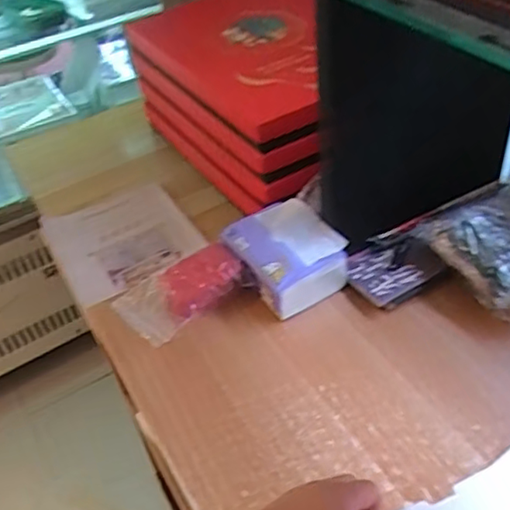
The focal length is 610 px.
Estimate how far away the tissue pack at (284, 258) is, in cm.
76.1
